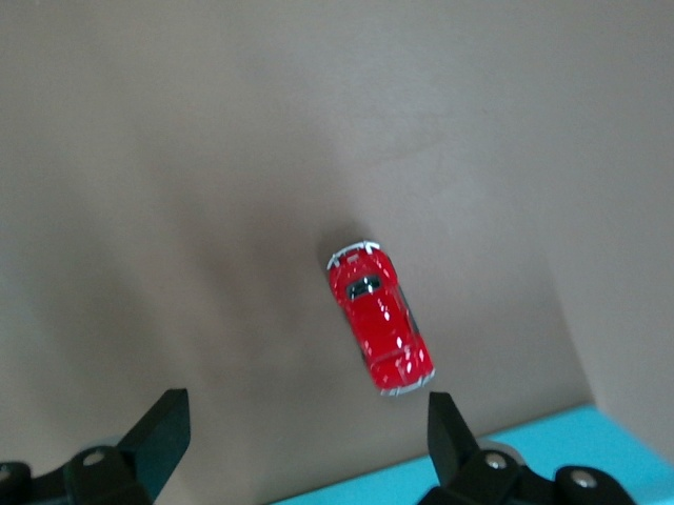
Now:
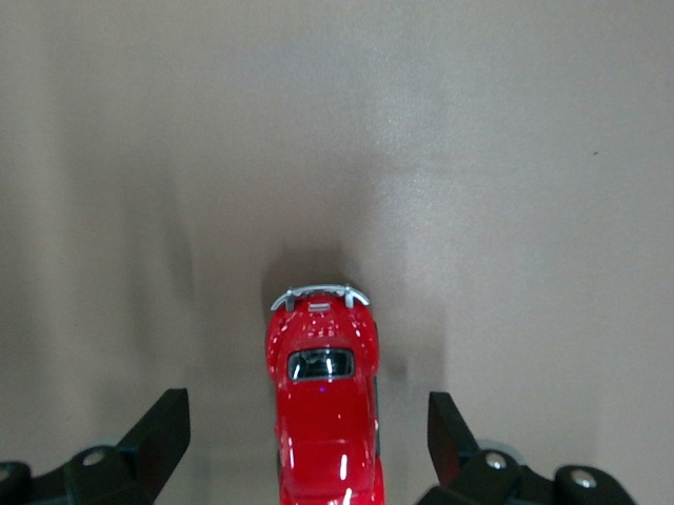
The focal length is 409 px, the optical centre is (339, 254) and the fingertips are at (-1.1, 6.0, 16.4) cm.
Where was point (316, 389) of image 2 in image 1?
[365, 301]
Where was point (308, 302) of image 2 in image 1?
[346, 257]
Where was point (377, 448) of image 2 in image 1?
[414, 326]
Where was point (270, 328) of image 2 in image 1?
[330, 280]
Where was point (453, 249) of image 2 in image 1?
[420, 201]
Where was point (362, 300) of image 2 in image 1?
[376, 246]
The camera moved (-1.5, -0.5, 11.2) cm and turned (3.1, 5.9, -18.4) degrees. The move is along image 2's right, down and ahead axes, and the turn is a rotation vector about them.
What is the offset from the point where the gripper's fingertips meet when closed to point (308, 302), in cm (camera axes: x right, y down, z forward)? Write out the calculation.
Match in image 1: (346, 257)
Lens distortion: small
With the camera's turn undone = (346, 257) rotated by (-3.1, -5.9, 18.4) degrees = (300, 274)
Parallax in y = 274 - 302 = -28 px
Pixels from centre = 274 - 254 = 20 px
Depth = (focal length * move down - pixels from centre * move ahead) / parallax = (409 * (-0.5) - 20 * 11.2) / (-28) = (-204.5 - 224) / (-28) = -428.5 / (-28) = 15.3 cm
Right of the camera = (x - centre x) * depth / focal length = (308 - 339) * 15.3 / 409 = -1.2 cm
Down from the camera = (y - centre y) * depth / focal length = (302 - 254) * 15.3 / 409 = 1.8 cm
Offset = (right, down, depth) - fingertips = (-1.2, 1.8, 15.3) - (-1.1, 6.0, 16.4) = (-0.1, -4.2, -1.1) cm
Between the fingers? no
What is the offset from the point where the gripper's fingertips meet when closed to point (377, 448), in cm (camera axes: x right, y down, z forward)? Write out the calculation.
Match in image 1: (414, 326)
Lens distortion: small
With the camera's turn undone = (414, 326) rotated by (-3.1, -5.9, 18.4) degrees = (342, 361)
Parallax in y = 361 - 448 = -87 px
Pixels from centre = 361 - 254 = 107 px
Depth = (focal length * move down - pixels from centre * move ahead) / parallax = (409 * (-0.5) - 107 * 11.2) / (-87) = (-204.5 - 1198.4) / (-87) = -1402.9 / (-87) = 16.1 cm
Right of the camera = (x - centre x) * depth / focal length = (377 - 339) * 16.1 / 409 = 1.5 cm
Down from the camera = (y - centre y) * depth / focal length = (448 - 254) * 16.1 / 409 = 7.6 cm
Offset = (right, down, depth) - fingertips = (1.5, 7.6, 16.1) - (-1.1, 6.0, 16.4) = (2.6, 1.6, -0.3) cm
Between the fingers? maybe
